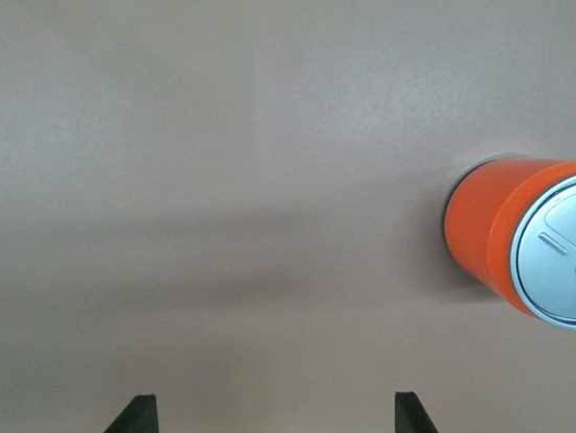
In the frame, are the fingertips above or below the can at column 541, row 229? below
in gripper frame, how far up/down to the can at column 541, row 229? 5.5 cm up
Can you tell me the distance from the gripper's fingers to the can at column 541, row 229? 34.9 cm
